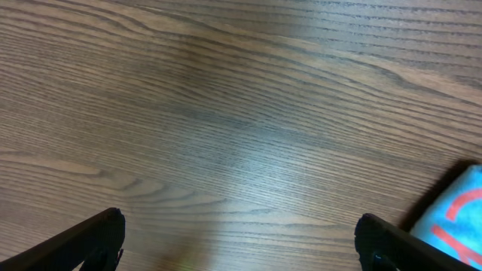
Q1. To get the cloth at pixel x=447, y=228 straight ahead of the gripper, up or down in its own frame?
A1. down

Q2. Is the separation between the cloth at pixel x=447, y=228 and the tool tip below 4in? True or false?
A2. false

